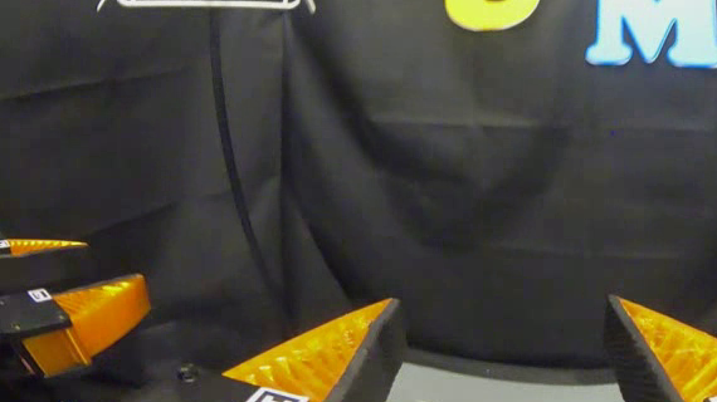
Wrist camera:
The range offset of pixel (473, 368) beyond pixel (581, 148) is 13 in.
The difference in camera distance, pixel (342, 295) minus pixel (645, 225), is 20 in.
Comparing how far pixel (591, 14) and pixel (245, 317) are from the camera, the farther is pixel (245, 317).
